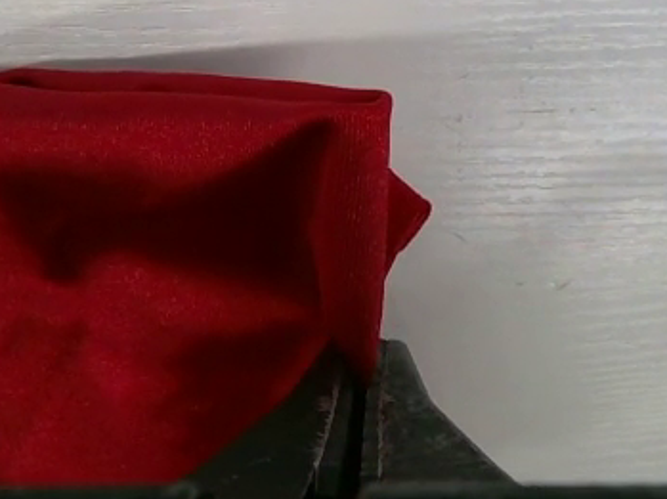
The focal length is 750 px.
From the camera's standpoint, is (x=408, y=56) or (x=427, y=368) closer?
(x=408, y=56)

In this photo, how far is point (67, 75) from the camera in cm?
15.6

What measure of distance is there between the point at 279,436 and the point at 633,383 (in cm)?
12.6

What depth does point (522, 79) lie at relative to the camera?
0.155 metres

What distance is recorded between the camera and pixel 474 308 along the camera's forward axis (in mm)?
178

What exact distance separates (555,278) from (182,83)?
0.310 ft

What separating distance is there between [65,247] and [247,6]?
6.3cm

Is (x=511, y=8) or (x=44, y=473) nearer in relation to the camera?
(x=511, y=8)

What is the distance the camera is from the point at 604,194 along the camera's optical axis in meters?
0.165

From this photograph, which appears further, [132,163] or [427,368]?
[427,368]

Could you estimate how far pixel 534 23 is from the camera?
0.150 m

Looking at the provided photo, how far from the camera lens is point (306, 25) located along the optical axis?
5.97 inches

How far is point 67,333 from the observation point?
0.171 metres

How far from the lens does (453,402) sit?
0.190 metres

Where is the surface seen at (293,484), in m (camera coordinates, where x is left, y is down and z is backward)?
(0.004, 0.024, -0.078)

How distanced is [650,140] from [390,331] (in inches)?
2.92

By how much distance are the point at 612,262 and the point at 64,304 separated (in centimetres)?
12.5

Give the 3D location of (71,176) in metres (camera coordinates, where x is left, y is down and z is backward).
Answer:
(0.051, -0.014, -0.151)

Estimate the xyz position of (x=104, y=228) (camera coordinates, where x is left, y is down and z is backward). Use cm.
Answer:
(4.7, -0.4, -15.9)

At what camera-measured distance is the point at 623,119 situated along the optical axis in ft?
0.519
